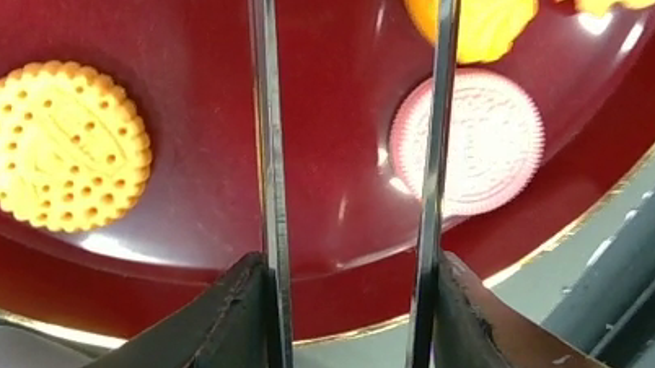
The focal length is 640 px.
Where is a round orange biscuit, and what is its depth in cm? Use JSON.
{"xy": [61, 152], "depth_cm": 17.3}
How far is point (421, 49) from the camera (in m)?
0.185
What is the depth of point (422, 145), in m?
0.188
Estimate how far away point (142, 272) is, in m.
0.196
